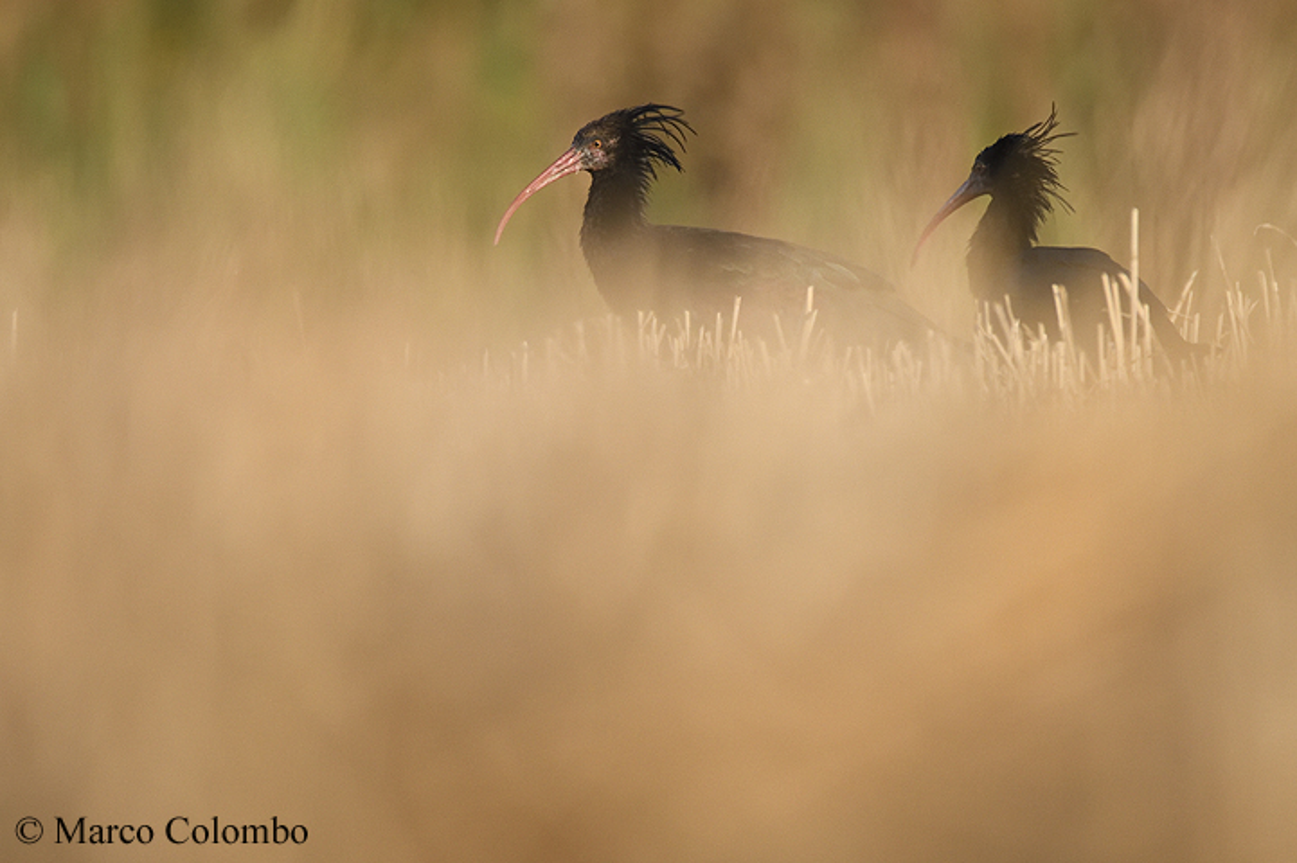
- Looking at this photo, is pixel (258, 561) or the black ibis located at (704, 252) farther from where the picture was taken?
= black ibis located at (704, 252)
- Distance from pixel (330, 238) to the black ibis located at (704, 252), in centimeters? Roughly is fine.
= 46
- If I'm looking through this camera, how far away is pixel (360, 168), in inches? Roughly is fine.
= 100
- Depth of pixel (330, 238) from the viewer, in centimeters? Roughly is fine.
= 251
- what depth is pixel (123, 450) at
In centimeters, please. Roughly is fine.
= 143
